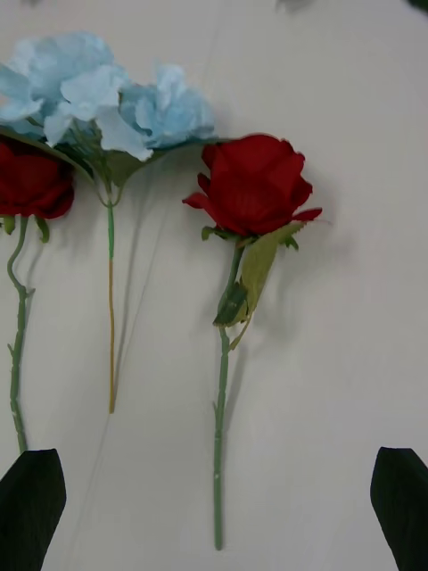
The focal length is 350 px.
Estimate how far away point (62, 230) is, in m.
0.32
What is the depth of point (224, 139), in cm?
27.5
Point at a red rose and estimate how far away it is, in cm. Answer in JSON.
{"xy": [251, 183], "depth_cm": 20.9}
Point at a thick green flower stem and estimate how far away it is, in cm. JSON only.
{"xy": [17, 351], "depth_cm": 33.4}
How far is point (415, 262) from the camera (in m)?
0.24
